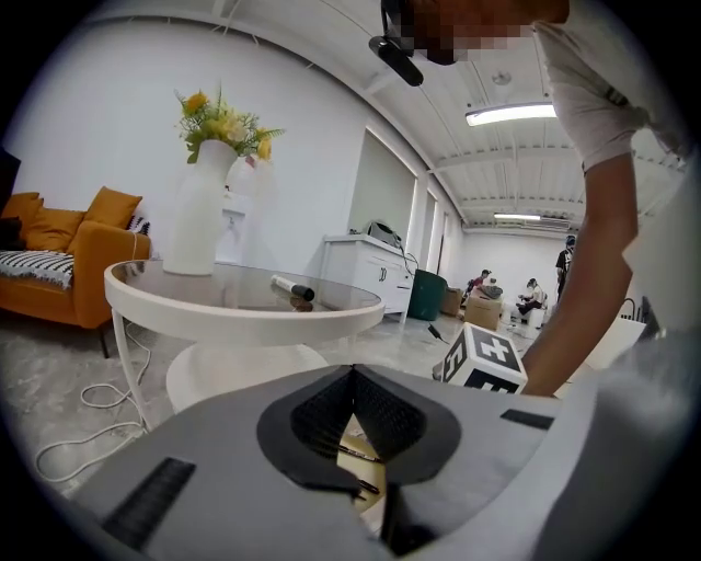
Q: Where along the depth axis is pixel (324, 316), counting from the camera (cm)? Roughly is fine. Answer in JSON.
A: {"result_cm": 15}
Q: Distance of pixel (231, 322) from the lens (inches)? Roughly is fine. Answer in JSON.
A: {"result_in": 4}
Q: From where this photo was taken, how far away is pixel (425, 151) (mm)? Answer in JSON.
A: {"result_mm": 2375}
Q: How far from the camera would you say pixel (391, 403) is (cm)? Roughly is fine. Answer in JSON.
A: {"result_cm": 7}
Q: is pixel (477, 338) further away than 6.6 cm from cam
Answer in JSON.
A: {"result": true}
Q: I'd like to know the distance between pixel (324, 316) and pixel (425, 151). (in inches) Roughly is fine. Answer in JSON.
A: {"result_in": 138}
